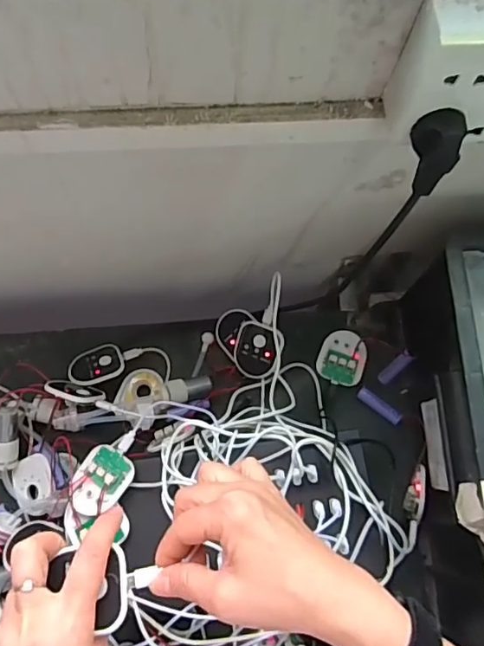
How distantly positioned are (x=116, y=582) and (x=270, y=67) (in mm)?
331

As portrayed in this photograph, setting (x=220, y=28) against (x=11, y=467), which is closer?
(x=220, y=28)

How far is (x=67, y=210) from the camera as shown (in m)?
0.46

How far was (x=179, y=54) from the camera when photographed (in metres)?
0.29

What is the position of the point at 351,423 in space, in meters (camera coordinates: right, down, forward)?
(0.118, 0.106, 0.566)

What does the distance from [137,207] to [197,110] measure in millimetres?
142

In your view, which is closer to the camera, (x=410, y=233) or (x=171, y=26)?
(x=171, y=26)

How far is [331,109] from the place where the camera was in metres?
0.35

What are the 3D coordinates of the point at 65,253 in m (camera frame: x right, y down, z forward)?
(-0.194, -0.077, 0.553)

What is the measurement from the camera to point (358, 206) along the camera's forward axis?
493 mm

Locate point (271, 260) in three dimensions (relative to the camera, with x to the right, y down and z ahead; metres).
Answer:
(0.034, -0.074, 0.591)

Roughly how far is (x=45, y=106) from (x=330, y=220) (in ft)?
0.95

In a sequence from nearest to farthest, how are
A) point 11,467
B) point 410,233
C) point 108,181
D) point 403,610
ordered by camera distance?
1. point 403,610
2. point 108,181
3. point 11,467
4. point 410,233

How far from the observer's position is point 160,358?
58.2 cm

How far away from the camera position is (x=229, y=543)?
29.4 centimetres

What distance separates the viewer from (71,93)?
0.32 meters

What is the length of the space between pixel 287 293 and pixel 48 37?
1.407ft

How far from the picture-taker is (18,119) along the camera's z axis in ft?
1.08

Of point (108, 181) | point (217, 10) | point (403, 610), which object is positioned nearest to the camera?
point (217, 10)

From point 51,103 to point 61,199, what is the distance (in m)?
0.13

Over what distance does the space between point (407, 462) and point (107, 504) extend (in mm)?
304

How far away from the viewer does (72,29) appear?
0.27 meters
